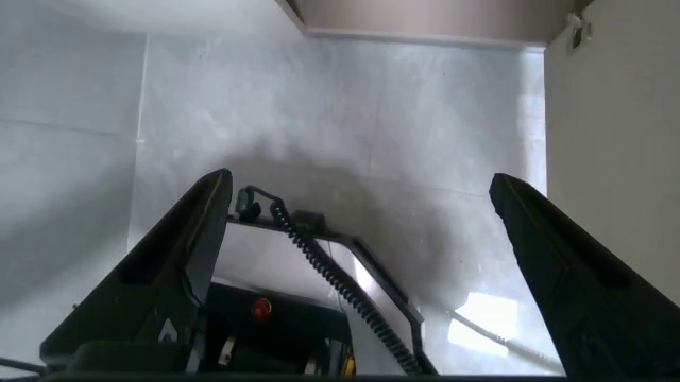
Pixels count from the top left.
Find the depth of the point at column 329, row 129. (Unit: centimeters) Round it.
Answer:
68 centimeters
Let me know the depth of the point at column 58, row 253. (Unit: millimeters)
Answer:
706 millimeters
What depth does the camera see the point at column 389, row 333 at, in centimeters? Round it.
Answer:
48 centimeters
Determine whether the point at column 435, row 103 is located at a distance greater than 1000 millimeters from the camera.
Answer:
no
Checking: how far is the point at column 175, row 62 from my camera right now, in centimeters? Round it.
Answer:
76 centimeters
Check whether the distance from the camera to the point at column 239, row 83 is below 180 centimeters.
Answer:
yes
